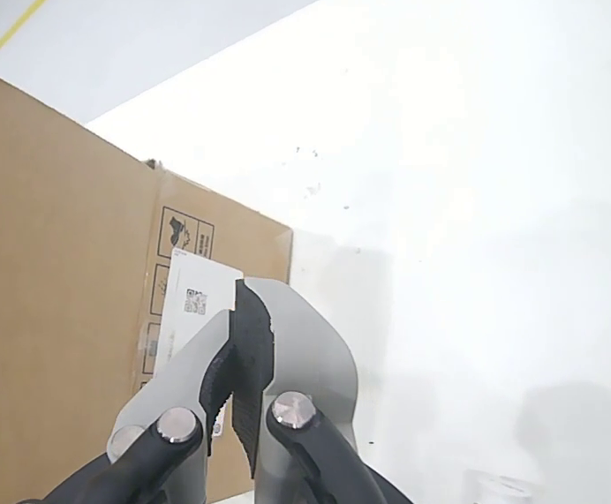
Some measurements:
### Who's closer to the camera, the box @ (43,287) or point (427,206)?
That would be the box @ (43,287).

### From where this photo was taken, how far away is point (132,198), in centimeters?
Depth: 23.9 centimeters.

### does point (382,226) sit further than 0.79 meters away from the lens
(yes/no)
No

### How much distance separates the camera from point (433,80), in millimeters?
Approximately 359 millimeters.

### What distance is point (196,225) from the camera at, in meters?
Depth: 0.288 meters.

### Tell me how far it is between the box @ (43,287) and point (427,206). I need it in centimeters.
They're about 26.7 centimeters apart.

